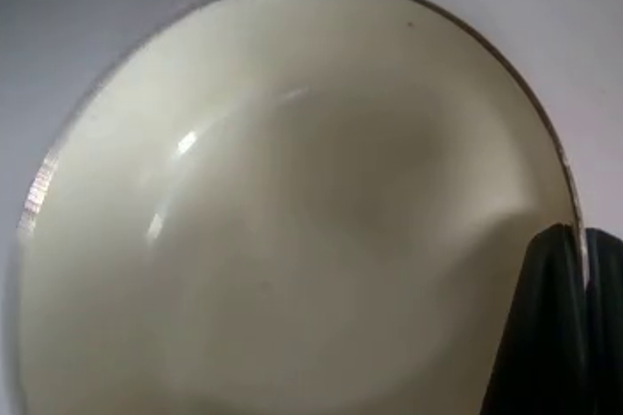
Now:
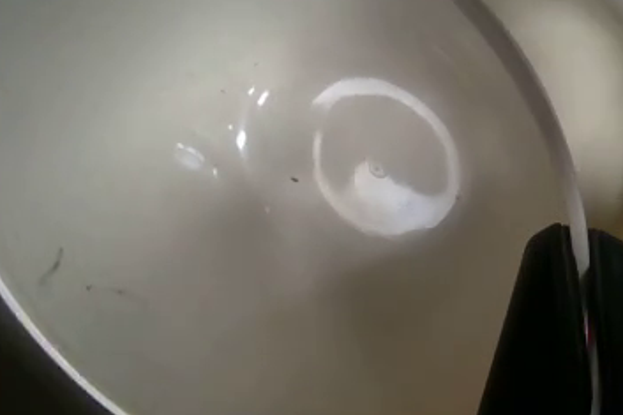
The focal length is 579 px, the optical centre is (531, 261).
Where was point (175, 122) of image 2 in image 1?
out of view
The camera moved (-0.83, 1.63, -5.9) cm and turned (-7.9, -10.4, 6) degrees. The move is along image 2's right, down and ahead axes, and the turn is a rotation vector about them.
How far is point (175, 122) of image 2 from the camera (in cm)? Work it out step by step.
Same point in image 1: out of view, so can't triangulate
Depth by eye ≈ 17.9 cm
